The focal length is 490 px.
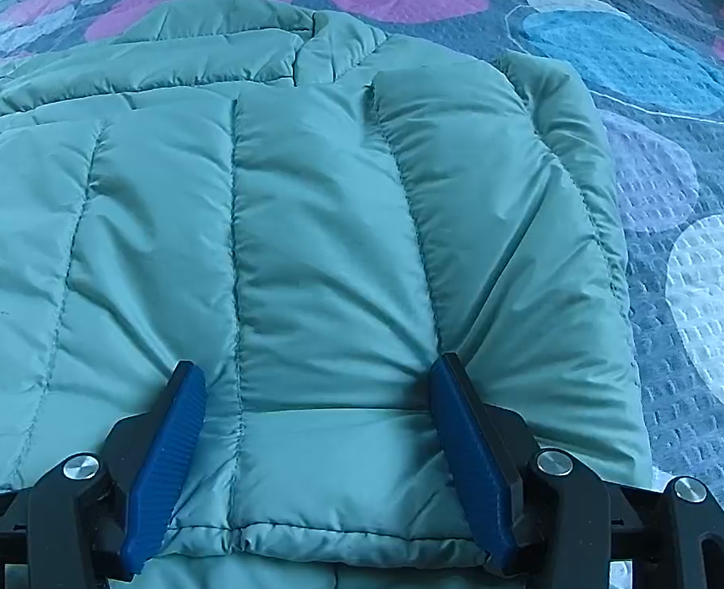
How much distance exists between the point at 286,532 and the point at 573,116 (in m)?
0.148

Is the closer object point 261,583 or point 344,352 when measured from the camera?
point 261,583

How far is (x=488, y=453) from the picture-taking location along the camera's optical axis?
0.268 ft

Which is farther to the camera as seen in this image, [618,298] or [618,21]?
[618,21]

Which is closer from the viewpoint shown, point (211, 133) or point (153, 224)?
point (153, 224)

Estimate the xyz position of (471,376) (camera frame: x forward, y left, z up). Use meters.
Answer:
(0.111, -0.026, -0.019)

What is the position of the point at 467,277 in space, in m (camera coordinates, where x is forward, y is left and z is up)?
(0.121, -0.027, 0.004)

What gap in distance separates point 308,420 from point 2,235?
0.111m

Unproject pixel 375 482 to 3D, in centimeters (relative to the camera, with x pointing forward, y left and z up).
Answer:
(9.5, -0.3, -3.9)

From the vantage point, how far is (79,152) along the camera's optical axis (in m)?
0.149

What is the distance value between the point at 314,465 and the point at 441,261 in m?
0.060

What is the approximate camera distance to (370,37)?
0.206 metres

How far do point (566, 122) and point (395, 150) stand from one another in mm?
59

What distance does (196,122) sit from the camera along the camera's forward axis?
0.158 metres

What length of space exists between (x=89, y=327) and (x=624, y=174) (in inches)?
7.74

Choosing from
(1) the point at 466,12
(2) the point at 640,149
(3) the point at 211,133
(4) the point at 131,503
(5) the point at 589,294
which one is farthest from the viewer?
(1) the point at 466,12

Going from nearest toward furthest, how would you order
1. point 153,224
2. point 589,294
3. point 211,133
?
1. point 589,294
2. point 153,224
3. point 211,133

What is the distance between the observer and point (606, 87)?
21.5 centimetres

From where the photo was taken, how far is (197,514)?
0.280 ft

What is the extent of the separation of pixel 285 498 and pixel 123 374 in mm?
52

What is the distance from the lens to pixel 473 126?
142 millimetres

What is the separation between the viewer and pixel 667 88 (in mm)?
219

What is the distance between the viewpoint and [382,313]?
11.9cm
